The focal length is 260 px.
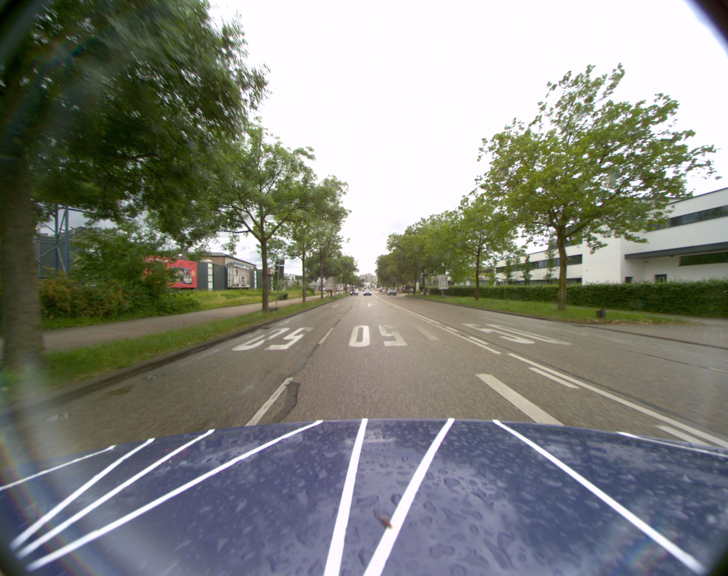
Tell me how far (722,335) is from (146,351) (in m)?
17.8

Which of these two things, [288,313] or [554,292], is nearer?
[288,313]

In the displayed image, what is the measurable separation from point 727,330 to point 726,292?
3.38 meters

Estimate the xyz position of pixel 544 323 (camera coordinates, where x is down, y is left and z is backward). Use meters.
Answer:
(1.62, -8.90, -12.67)

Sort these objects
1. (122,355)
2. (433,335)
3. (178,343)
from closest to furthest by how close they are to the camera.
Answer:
1. (122,355)
2. (178,343)
3. (433,335)

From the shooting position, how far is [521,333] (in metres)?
9.51

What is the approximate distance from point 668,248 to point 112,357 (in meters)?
41.3

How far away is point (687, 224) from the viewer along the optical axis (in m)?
23.9

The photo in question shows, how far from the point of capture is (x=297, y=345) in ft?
26.2

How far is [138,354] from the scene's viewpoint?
593 cm

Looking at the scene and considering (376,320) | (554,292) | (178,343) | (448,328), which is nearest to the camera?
(178,343)

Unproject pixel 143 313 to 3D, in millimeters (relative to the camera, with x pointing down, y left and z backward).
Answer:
(1186, 11554, -13320)

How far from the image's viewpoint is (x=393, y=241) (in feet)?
155

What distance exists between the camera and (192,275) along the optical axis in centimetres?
3145

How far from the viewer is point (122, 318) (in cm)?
1223

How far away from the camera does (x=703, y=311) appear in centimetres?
1193

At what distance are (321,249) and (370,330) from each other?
2351 centimetres

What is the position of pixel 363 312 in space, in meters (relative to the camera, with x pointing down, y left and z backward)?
(1.51, 0.17, -17.51)

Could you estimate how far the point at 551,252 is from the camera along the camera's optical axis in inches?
1534

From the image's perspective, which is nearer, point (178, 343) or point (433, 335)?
point (178, 343)

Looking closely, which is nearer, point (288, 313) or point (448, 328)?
point (448, 328)

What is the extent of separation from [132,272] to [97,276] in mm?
1310

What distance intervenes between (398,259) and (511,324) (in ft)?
107
